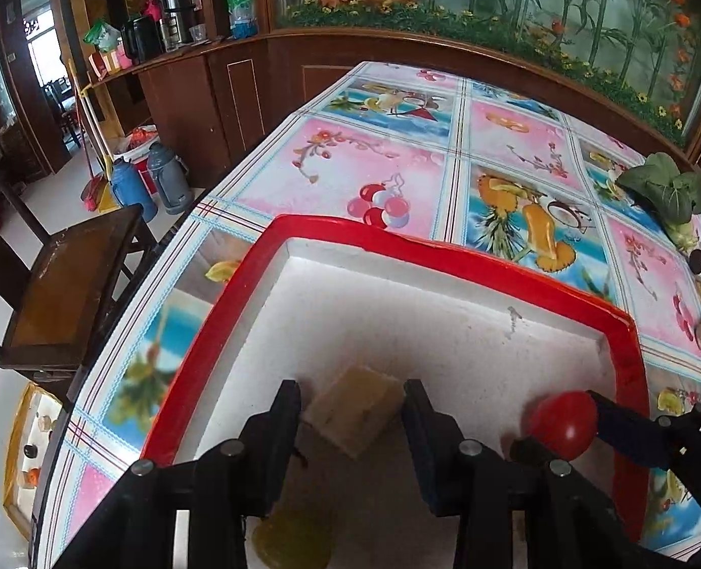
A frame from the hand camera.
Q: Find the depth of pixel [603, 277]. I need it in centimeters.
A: I'd say 16.8 cm.
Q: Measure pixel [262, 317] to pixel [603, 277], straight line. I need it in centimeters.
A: Roughly 22.5 cm.
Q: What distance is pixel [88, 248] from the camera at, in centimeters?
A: The camera is 53.7 cm from pixel [88, 248].
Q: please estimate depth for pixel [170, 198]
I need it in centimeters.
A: 123.3 cm, roughly.
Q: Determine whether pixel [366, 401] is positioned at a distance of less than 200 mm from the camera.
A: Yes
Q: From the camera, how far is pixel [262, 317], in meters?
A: It's about 0.144 m away.
